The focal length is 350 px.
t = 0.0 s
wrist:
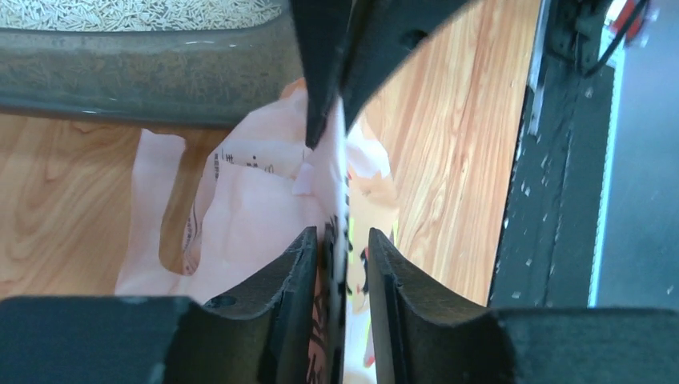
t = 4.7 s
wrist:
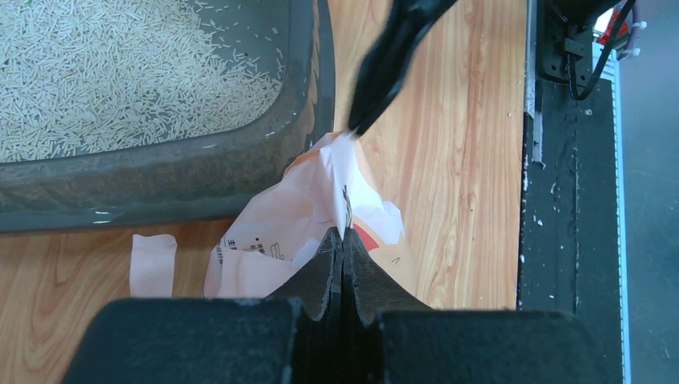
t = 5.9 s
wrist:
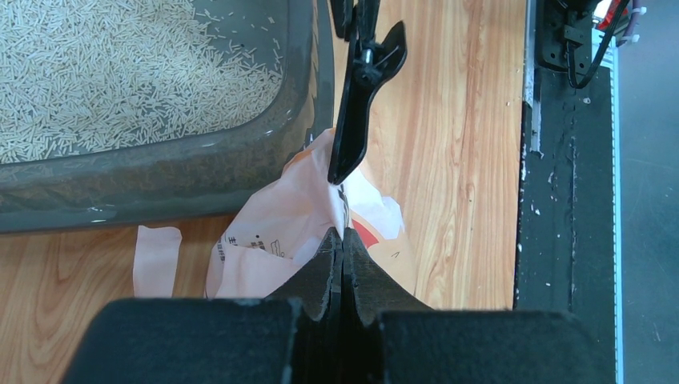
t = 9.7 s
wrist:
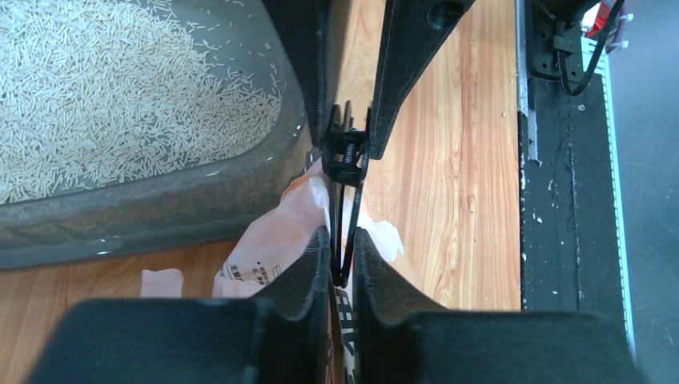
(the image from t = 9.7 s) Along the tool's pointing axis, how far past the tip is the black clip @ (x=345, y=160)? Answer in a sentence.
The forward offset of the black clip @ (x=345, y=160) from the gripper's fingertips along the tool axis is 19 mm.
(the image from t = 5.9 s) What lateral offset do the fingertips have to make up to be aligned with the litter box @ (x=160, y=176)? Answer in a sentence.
In the left-right direction, the litter box @ (x=160, y=176) is displaced from the claw by 96 mm to the left.
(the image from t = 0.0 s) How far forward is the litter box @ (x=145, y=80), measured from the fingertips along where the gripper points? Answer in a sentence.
Along where the gripper points, the separation between its tips and the litter box @ (x=145, y=80) is 85 mm.
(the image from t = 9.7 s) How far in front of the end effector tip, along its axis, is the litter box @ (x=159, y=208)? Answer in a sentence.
The fingertips would draw even with the litter box @ (x=159, y=208) after a forward move of 30 mm.
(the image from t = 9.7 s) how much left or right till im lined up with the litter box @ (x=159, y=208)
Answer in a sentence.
To be in line with the litter box @ (x=159, y=208), the fingertips should slide 99 mm to the left.
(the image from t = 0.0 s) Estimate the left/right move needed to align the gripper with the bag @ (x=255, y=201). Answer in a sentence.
Relative to the jaws, the side-to-side position of the bag @ (x=255, y=201) is 44 mm to the left.
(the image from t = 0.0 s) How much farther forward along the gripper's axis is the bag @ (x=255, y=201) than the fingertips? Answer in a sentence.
The fingertips would draw even with the bag @ (x=255, y=201) after a forward move of 26 mm.
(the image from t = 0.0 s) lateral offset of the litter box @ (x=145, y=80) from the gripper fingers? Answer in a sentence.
Seen from the wrist camera, the litter box @ (x=145, y=80) is offset from the fingertips by 108 mm to the left.
